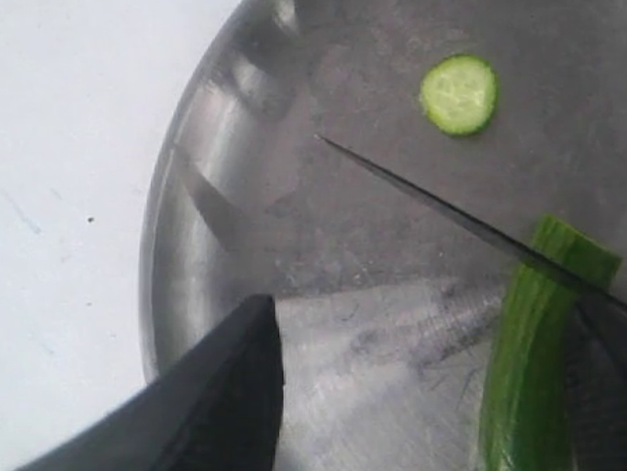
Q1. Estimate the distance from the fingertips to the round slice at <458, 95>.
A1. around 10.4 cm

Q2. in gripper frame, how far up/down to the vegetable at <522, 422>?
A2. down: 5.0 cm

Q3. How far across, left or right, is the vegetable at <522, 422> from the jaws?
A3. right: 2.5 cm

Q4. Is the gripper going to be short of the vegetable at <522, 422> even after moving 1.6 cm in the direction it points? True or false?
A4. true

